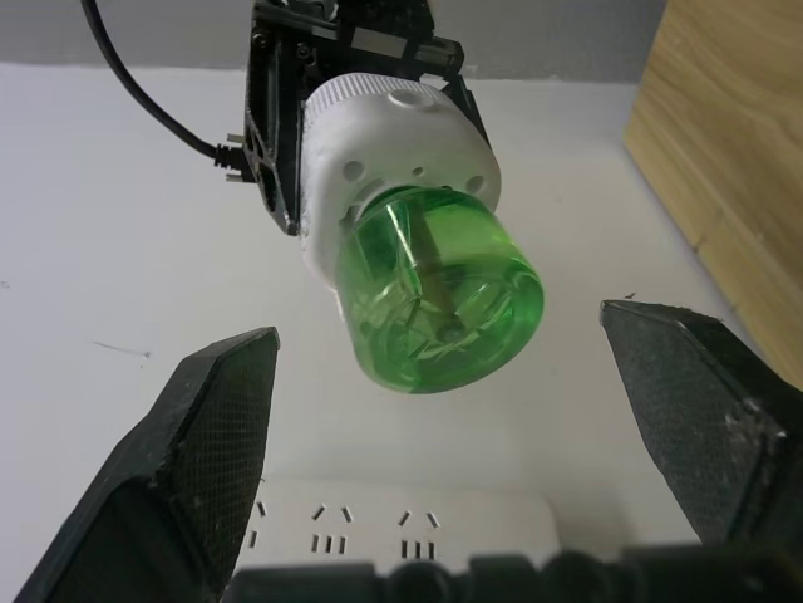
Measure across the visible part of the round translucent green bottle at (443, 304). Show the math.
Physical size ≈ 5.0 cm
Edges: (405, 189), (469, 382)
Size in pixels = √((469 − 405)² + (382 − 189)²) = 203 px
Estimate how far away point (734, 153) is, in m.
0.30
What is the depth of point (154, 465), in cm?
6.0
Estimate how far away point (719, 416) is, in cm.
6.7
